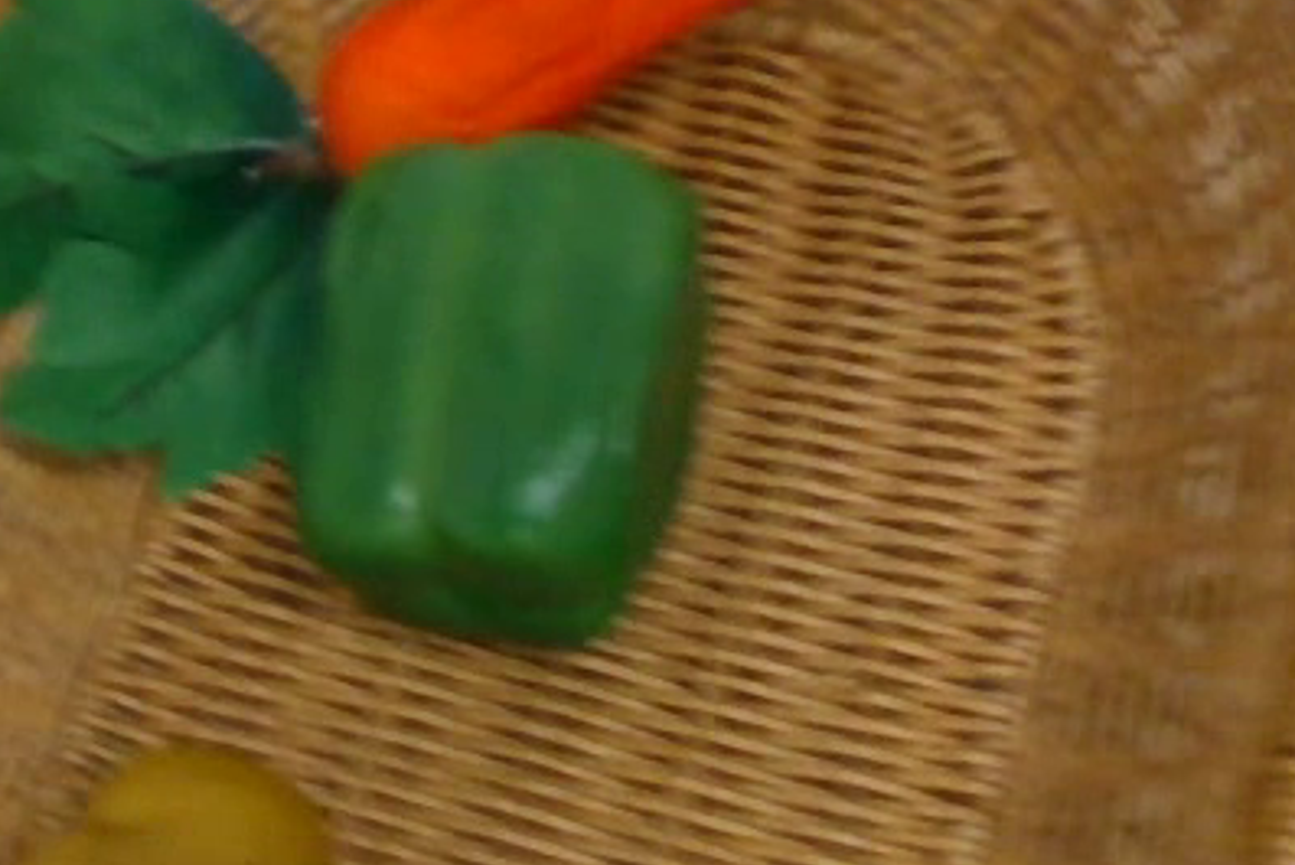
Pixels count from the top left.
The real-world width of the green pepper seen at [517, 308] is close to 0.065 meters.
